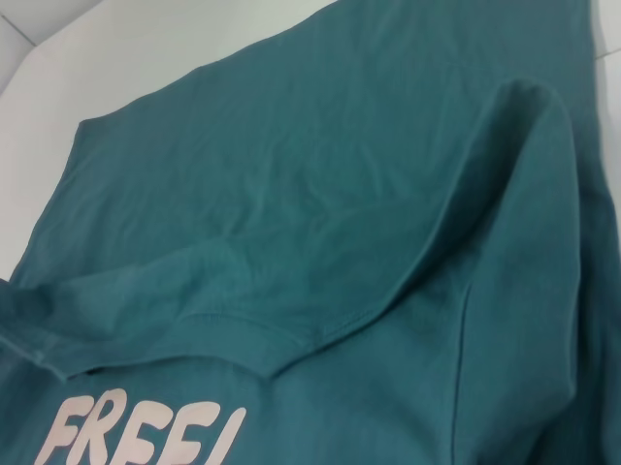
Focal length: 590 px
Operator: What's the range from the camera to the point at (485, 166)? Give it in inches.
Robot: The depth is 11.2in.
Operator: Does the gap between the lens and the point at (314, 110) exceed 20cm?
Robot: yes
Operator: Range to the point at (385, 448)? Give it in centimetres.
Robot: That's 24.2cm.
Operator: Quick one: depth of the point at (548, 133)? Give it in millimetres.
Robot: About 271mm from the camera.
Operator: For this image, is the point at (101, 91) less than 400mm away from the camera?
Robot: no
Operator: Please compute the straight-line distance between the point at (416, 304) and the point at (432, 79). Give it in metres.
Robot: Around 0.161m.
